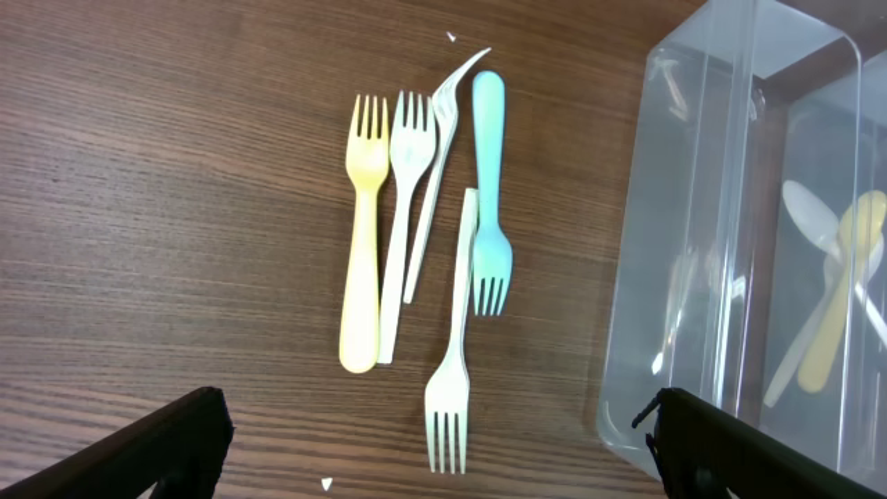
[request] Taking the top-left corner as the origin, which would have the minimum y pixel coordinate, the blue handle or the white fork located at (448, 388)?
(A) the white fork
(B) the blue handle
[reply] B
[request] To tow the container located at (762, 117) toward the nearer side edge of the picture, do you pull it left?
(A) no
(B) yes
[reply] A
